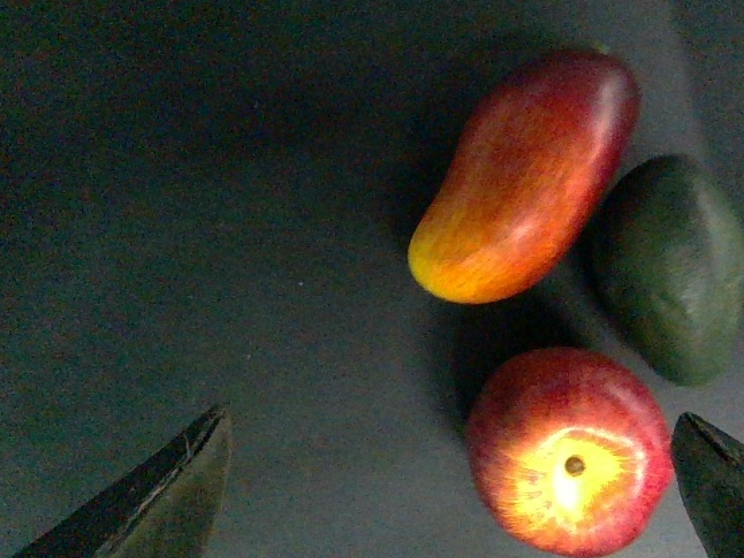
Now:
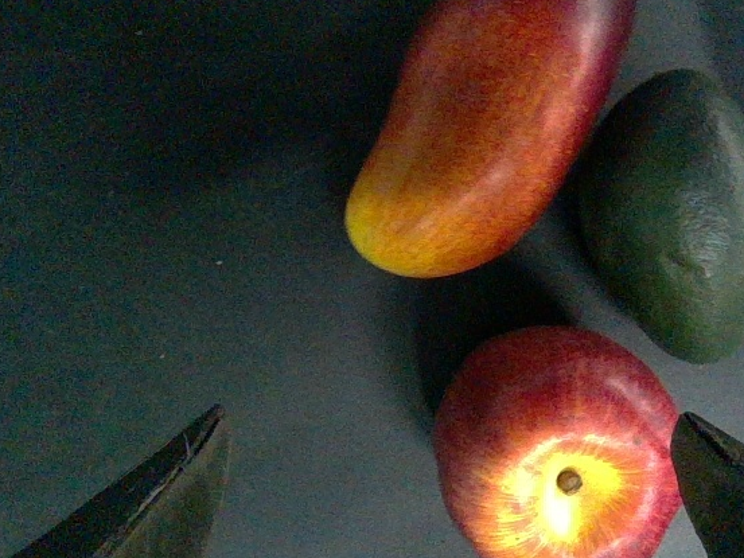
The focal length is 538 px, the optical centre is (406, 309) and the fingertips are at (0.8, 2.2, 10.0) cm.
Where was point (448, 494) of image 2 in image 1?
[478, 470]
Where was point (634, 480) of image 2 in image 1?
[626, 466]
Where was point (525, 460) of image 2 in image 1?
[541, 442]
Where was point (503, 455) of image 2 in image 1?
[524, 437]
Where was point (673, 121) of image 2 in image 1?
[664, 194]
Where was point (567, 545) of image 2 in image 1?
[571, 517]
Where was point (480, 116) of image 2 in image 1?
[517, 182]
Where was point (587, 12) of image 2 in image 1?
[600, 111]
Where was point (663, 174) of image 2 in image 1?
[656, 233]
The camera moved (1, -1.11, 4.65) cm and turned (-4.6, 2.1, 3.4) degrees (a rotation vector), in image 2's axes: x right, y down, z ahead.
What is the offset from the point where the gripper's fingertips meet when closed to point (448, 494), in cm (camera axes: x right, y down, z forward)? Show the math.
Match in image 1: (478, 470)
Lens distortion: small
Corrected for the turn = (478, 470) rotated by (4.6, -2.1, -3.4) degrees = (465, 420)
Parallax in y = 420 - 494 = -74 px
Pixels from centre = 420 - 309 = 111 px
Depth = (focal length × move down - pixels from centre × move ahead) / parallax = (538 × (-1.11) - 111 × 4.65) / (-74) = (-597.18 - 516.15) / (-74) = -1113.33 / (-74) = 15.0 cm
Right of the camera = (x - centre x) × depth / focal length = (448 - 406) × 15.0 / 538 = 1.2 cm
Down from the camera = (y - centre y) × depth / focal length = (494 - 309) × 15.0 / 538 = 5.2 cm
From the fingertips = (right, down, depth) - fingertips = (1.2, 5.2, 15.0) - (0.8, 2.2, 10.0) = (0.4, 3.0, 5.0) cm
Is that point where the fingertips would close? no
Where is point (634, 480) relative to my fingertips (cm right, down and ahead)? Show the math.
Match in image 1: (626, 466)
Lens distortion: small
Corrected for the turn = (626, 466) rotated by (4.6, -2.1, -3.4) degrees = (607, 406)
Parallax in y = 406 - 480 = -74 px
Pixels from centre = 406 - 309 = 97 px
Depth = (focal length × move down - pixels from centre × move ahead) / parallax = (538 × (-1.11) - 97 × 4.65) / (-74) = (-597.18 - 451.05) / (-74) = -1048.23 / (-74) = 14.2 cm
Right of the camera = (x - centre x) × depth / focal length = (634 - 406) × 14.2 / 538 = 6.0 cm
Down from the camera = (y - centre y) × depth / focal length = (480 - 309) × 14.2 / 538 = 4.5 cm
From the fingertips = (right, down, depth) - fingertips = (6.0, 4.5, 14.2) - (0.8, 2.2, 10.0) = (5.2, 2.3, 4.2) cm
Is that point where the fingertips would close? no
